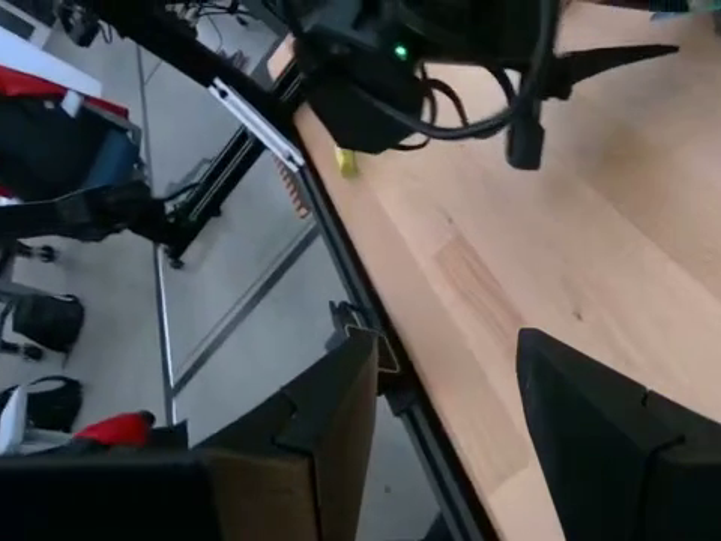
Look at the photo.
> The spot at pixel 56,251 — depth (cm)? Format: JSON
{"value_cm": 474.8}
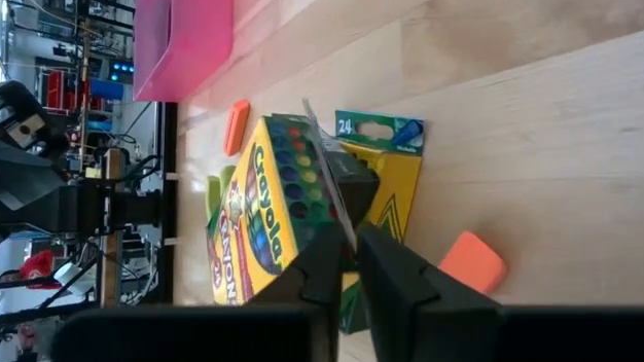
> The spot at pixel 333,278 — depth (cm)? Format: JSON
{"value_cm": 6.8}
